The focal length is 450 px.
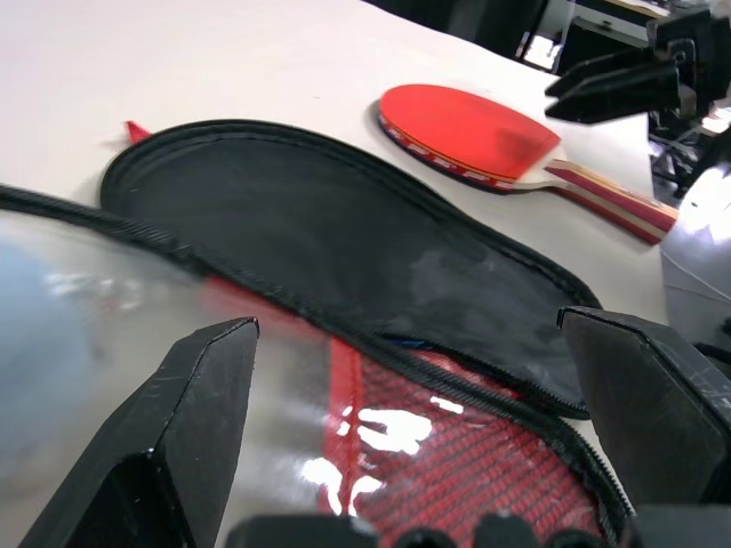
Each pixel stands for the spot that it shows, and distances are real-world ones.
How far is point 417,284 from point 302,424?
0.10 m

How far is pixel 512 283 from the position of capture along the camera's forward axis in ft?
0.81

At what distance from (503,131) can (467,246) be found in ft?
0.58

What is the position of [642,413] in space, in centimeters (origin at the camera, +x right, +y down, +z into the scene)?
(4.6, 2.3, 7.5)

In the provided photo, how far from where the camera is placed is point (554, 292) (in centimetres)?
24.6

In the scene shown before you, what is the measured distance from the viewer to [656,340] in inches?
2.96

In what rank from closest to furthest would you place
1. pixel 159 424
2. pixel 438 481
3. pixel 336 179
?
pixel 159 424 < pixel 438 481 < pixel 336 179

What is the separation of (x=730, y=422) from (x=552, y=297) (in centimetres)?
19.3

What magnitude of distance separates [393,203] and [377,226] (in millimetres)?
28

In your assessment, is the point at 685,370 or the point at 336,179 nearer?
the point at 685,370

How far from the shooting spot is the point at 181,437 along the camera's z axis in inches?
2.51

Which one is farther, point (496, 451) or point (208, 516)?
point (496, 451)

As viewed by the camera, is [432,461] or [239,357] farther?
[432,461]

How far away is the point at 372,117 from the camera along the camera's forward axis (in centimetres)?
37.3

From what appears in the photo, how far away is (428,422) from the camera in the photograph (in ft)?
0.53

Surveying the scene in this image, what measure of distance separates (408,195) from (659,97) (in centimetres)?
19.1

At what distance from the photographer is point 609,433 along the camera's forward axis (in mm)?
85

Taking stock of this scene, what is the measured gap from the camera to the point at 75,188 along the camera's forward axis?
0.22 meters

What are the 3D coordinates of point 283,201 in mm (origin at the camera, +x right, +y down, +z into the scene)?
(-45, -42, 248)

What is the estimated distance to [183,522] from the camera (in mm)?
63

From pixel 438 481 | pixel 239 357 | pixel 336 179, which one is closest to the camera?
pixel 239 357

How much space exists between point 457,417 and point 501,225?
16.9cm

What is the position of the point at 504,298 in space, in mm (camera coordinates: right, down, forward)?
(72, 11, 235)
